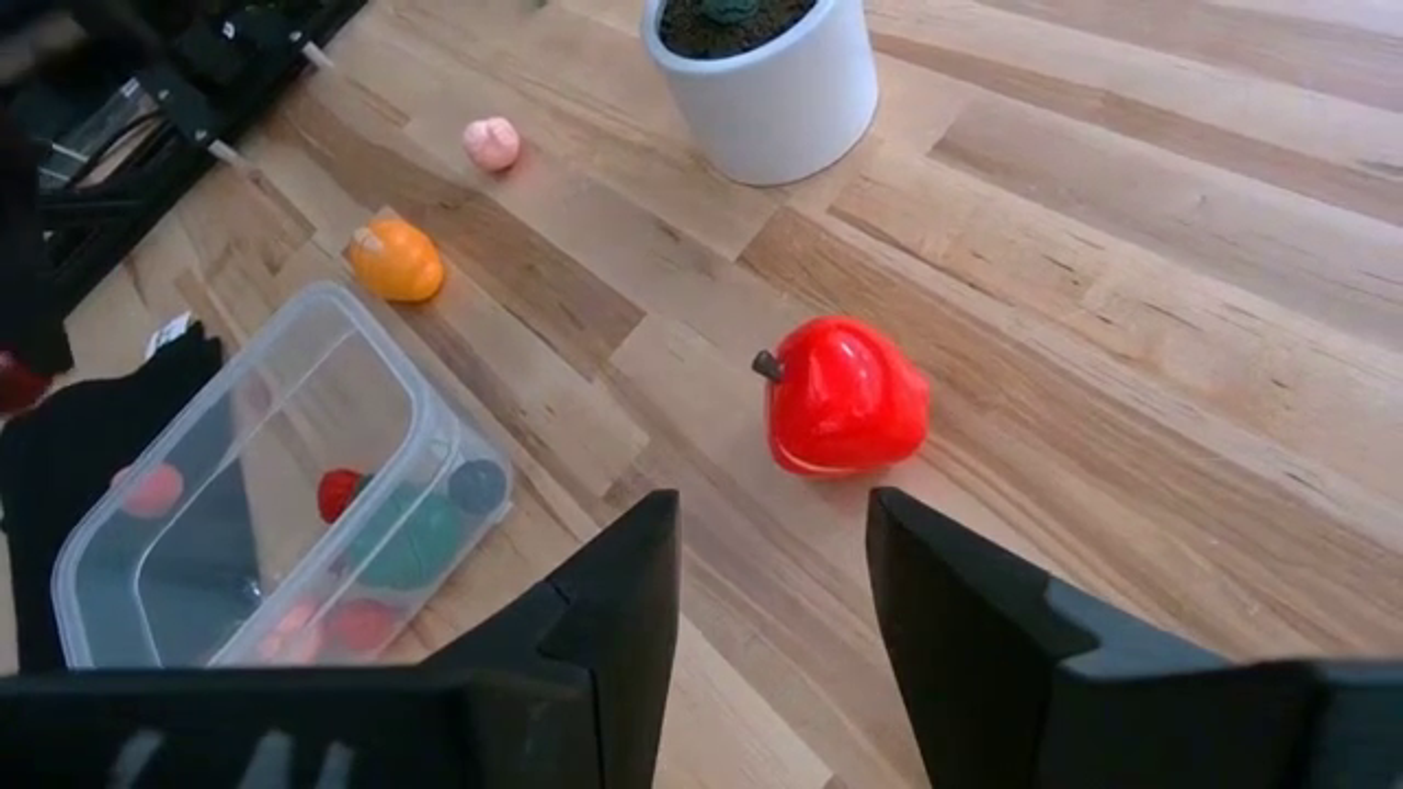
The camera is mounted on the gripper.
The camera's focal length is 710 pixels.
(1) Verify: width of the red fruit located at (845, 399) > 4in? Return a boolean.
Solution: false
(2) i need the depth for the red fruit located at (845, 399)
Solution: 9.4in
